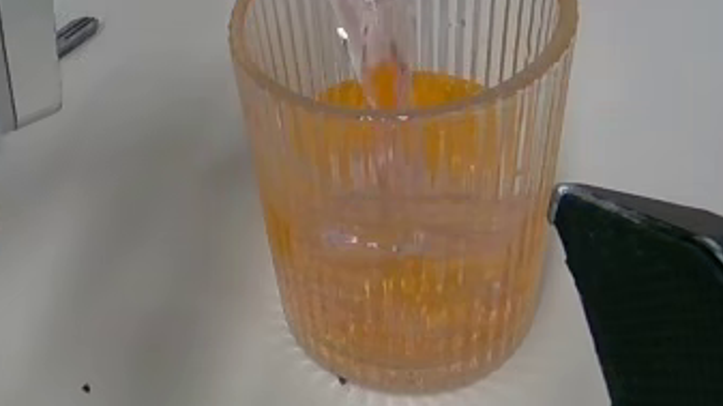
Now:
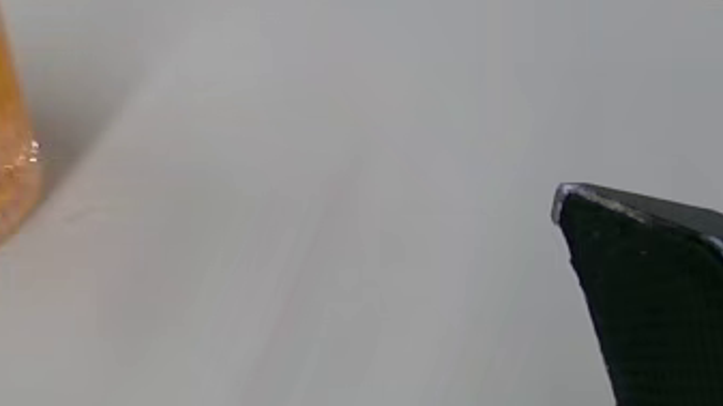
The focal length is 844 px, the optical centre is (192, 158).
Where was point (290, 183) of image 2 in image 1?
out of view
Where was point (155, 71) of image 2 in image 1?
[579, 117]
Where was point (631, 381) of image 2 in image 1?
on the gripper
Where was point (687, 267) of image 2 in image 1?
on the gripper
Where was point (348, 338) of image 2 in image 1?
out of view
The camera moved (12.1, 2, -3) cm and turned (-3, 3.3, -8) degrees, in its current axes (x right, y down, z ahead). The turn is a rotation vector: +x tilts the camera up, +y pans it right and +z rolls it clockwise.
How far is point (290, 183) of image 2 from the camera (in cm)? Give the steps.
Match in image 1: out of view, so can't triangulate
Estimated depth ≈ 26.1 cm
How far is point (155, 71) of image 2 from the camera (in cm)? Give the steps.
Match in image 1: (579, 117)
Lens distortion: small
Without the rotation = (579, 117) rotated by (3, -3.3, 8) degrees = (527, 124)
Disparity in x = 527 − 155 = 372 px
Pixels from centre = 527 − 192 = 335 px
Depth = (focal length × move right − pixels from centre × move ahead) ÷ disparity = (844 × 12.1 − 335 × (-3)) ÷ 372 = (10212.4 − (-1005)) ÷ 372 = 11217.4 ÷ 372 = 30.2 cm
